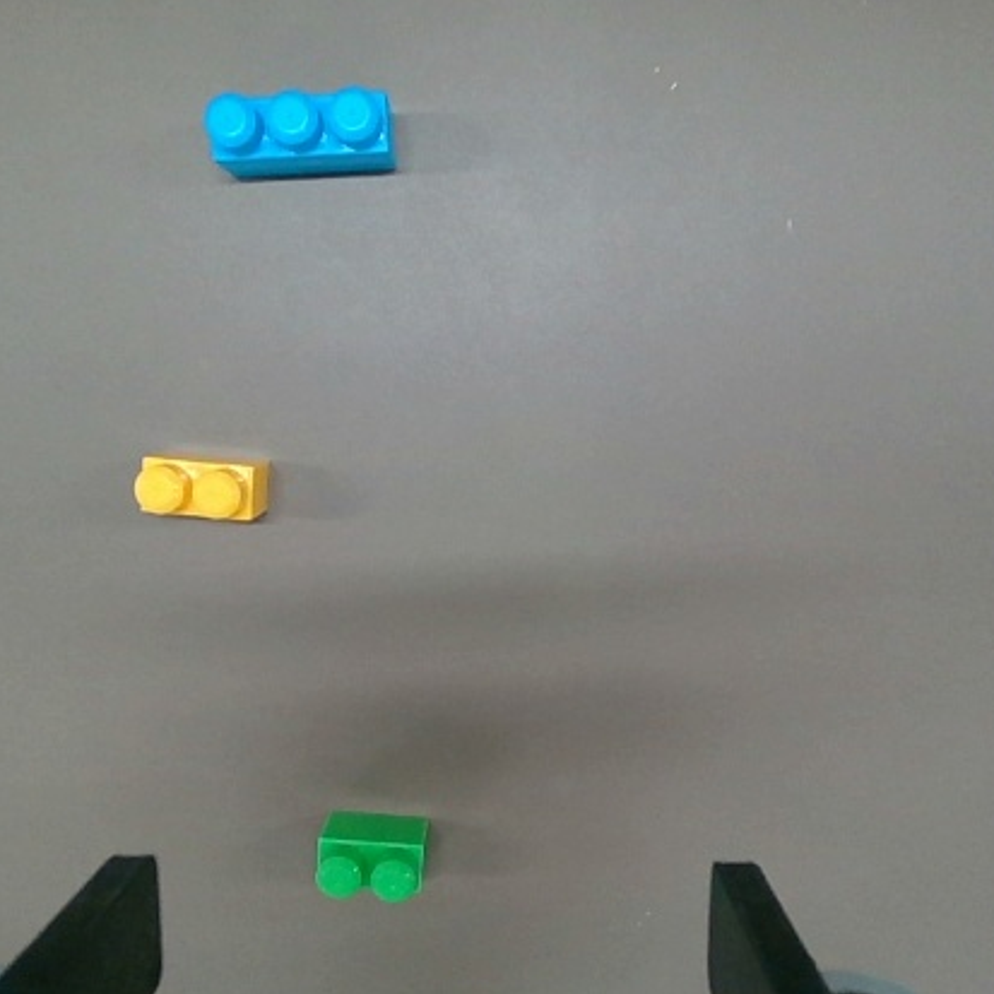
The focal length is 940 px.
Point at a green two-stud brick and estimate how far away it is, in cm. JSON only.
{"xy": [374, 855], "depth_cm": 55.8}
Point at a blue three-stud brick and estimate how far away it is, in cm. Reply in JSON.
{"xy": [302, 131], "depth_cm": 48.1}
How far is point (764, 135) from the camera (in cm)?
52.8
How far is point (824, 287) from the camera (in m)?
0.541
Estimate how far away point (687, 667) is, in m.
0.574
